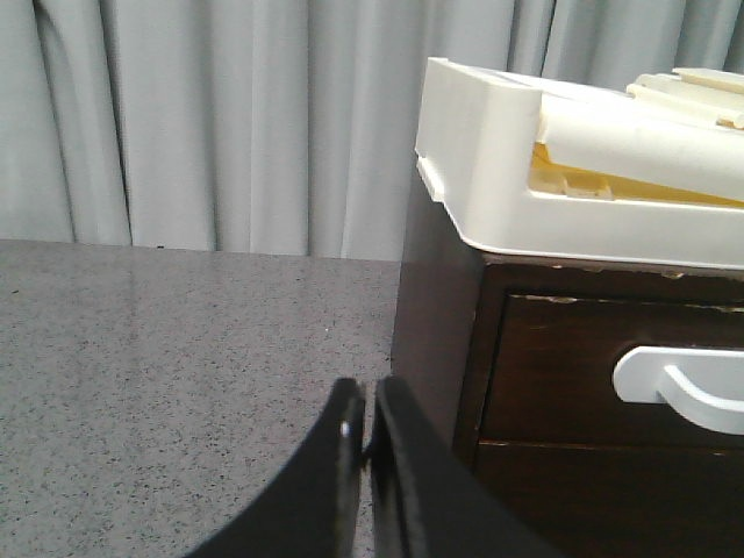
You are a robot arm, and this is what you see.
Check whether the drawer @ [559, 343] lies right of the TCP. Yep
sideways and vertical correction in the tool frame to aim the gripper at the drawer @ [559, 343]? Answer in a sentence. The alignment correction needed for the drawer @ [559, 343] in the gripper frame is 8.9 centimetres right and 5.9 centimetres down.
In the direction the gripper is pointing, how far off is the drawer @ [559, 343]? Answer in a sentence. Only counting the approach direction, the drawer @ [559, 343] is forward of the fingertip plane by 13.6 centimetres.
